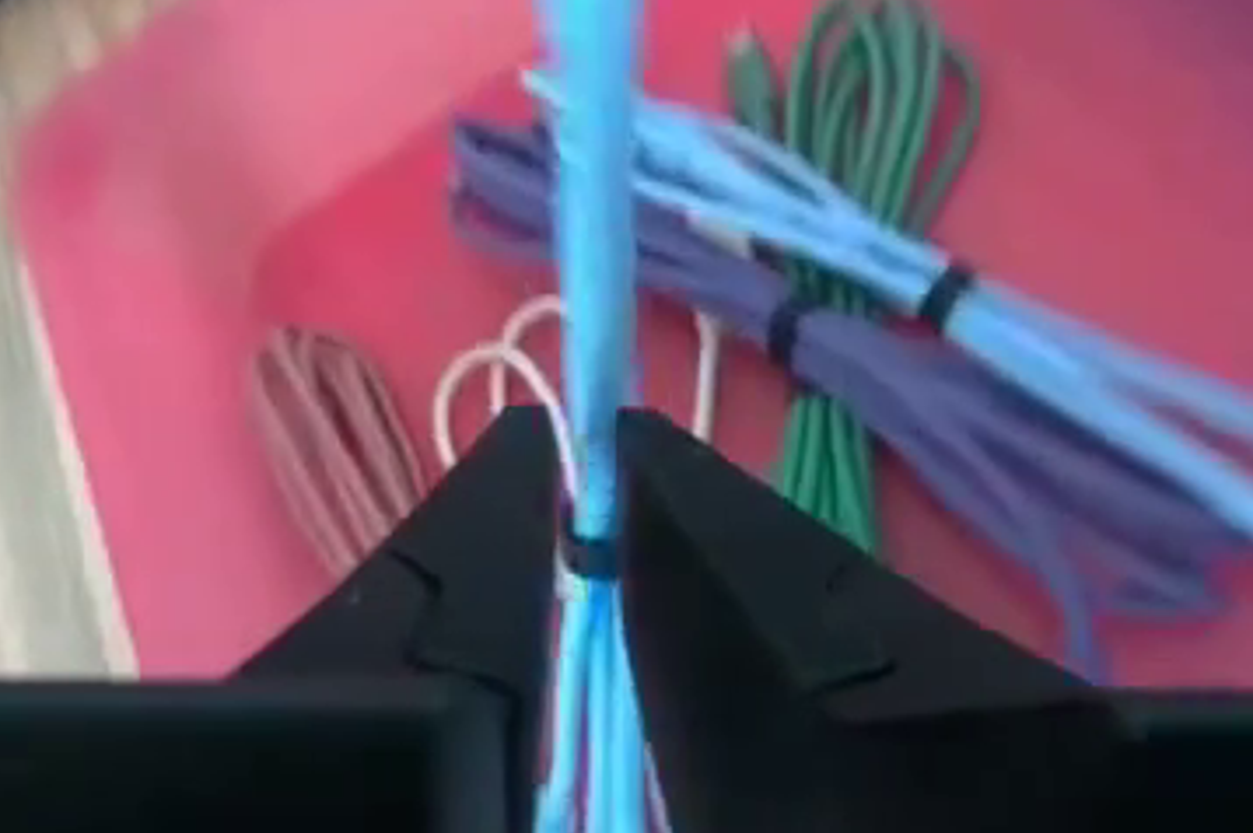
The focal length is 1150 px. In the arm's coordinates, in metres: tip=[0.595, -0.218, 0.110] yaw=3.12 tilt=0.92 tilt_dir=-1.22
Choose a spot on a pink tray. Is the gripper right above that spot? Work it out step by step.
Pink tray: at (1233, 187)
Where the gripper would land: (810, 625)
Offset right in the picture ≈ 0.079 m
Offset up in the picture ≈ 0.065 m
Picture right, in the arm's axes = (cos(yaw), sin(yaw)) = (cos(3.12), sin(3.12)) = (-1.000, 0.022)
Picture up, in the arm's axes = (-sin(yaw), cos(yaw)) = (-0.022, -1.000)
Move = offset right × picture right + offset up × picture up = 0.079 × (-1.000, 0.022) + 0.065 × (-0.022, -1.000) = (-0.080, -0.063) m
New position = tip + move = (0.595, -0.218) + (-0.080, -0.063) = (0.515, -0.281) m
Distance to move = √((-0.080)² + (-0.063)²) = 0.102 m
Lined up (within 0.02 m)? 0.102 ≥ 0.02, so no
